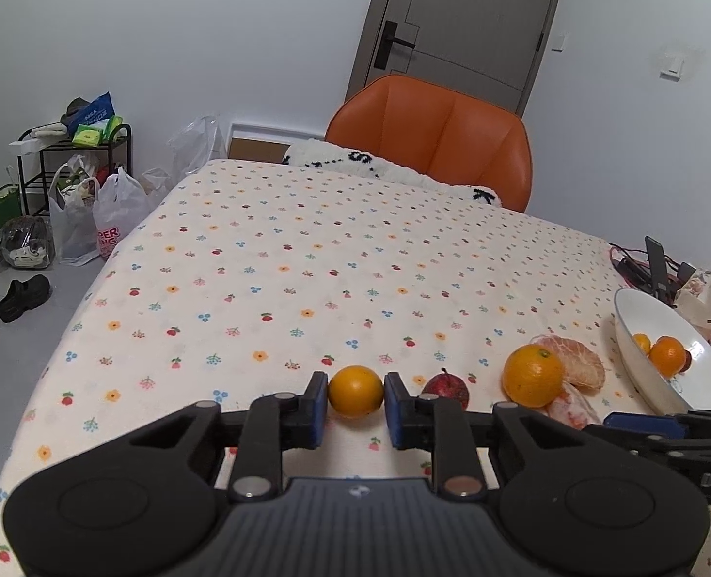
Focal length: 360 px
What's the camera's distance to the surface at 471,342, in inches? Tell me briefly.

The estimated depth of the surface at 471,342 from the camera is 9.3 inches.

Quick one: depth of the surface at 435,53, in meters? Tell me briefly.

The camera sees the surface at 435,53 at a depth of 1.375 meters.

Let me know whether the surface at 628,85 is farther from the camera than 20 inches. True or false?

true

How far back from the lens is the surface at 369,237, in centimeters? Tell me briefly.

Relative to the camera, the surface at 369,237 sits at a depth of 33.2 centimeters.

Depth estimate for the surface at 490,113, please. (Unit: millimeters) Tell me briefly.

From the lens, the surface at 490,113 is about 742 millimeters away.

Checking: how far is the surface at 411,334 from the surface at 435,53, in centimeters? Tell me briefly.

The surface at 411,334 and the surface at 435,53 are 163.0 centimeters apart.

